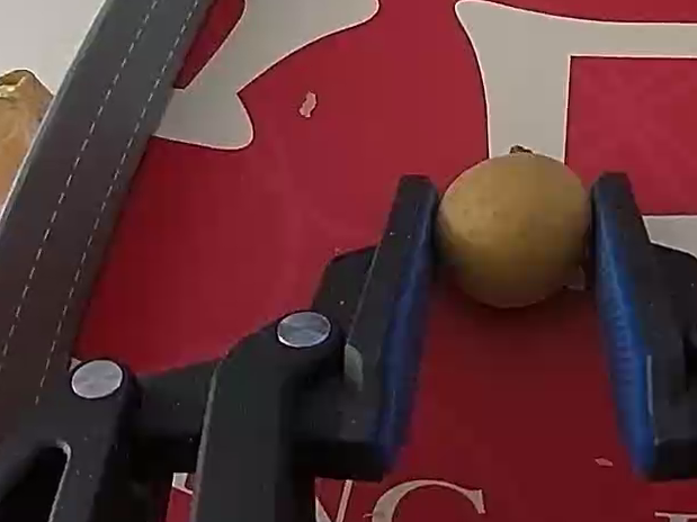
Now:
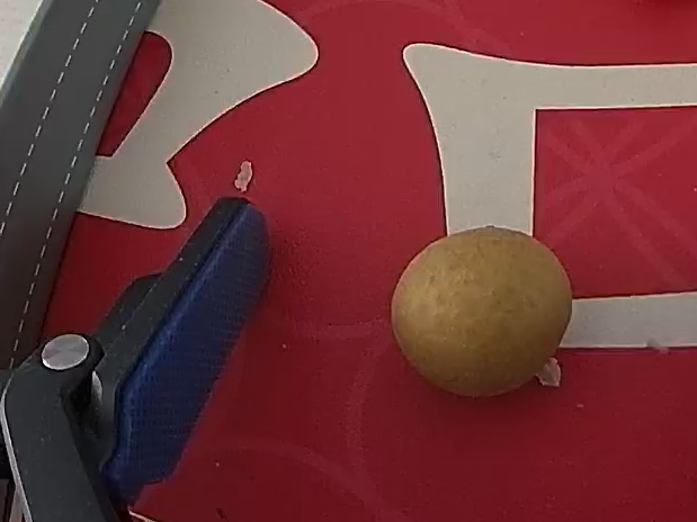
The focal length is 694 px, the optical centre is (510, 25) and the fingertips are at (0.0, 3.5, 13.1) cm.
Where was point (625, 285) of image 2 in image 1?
[645, 206]
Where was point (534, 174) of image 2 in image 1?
[567, 109]
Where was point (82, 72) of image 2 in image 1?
[165, 17]
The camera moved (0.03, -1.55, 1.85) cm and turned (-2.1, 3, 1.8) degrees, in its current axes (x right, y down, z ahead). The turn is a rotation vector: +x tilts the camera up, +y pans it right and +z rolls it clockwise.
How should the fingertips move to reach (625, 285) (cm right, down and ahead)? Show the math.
Match in image 1: (645, 206)
Lens distortion: too large to triangulate
Estimated depth ≈ 11.2 cm
Right of the camera ≈ 2.0 cm
Down from the camera ≈ 4.5 cm
Offset = (right, down, depth) - fingertips = (2.0, 4.5, 11.2) - (0.0, 3.5, 13.1) = (2.0, 1.0, -1.9) cm
Between the fingers? yes
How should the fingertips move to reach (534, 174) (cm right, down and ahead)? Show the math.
Match in image 1: (567, 109)
Lens distortion: small
Without the rotation = (567, 109) rotated by (2.1, -3, -1.8) degrees = (533, 82)
Parallax in y = 82 - 174 = -92 px
Pixels from centre = 82 - 25 = 57 px
Depth = (focal length × move down - pixels from centre × move ahead) / parallax = (694 × (-1.55) - 57 × 1.85) / (-92) = (-1075.7 - 105.45) / (-92) = -1181.15 / (-92) = 12.8 cm
Right of the camera = (x - centre x) × depth / focal length = (534 - 510) × 12.8 / 694 = 0.4 cm
Down from the camera = (y - centre y) × depth / focal length = (174 - 25) × 12.8 / 694 = 2.7 cm
Offset = (right, down, depth) - fingertips = (0.4, 2.7, 12.8) - (0.0, 3.5, 13.1) = (0.4, -0.8, -0.3) cm
Between the fingers? yes
